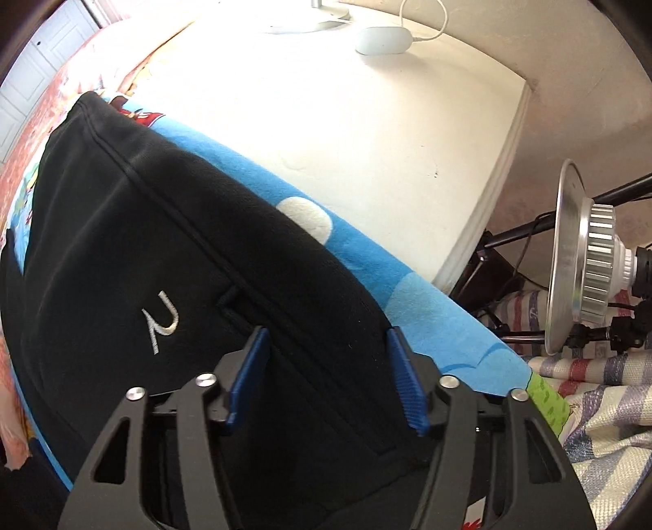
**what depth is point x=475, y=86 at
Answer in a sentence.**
Its depth is about 0.183 metres.

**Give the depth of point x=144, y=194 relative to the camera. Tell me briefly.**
Depth: 0.114 metres.

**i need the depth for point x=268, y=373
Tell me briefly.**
0.103 metres or so.

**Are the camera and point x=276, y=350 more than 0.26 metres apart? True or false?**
False.

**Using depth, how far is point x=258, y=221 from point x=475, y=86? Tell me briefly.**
Somewhere around 0.275 metres.

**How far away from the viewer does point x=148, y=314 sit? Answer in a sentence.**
It's about 0.111 metres away.

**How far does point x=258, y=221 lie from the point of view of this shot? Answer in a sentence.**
Its depth is about 0.109 metres.

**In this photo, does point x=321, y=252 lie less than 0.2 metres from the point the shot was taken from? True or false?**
True.

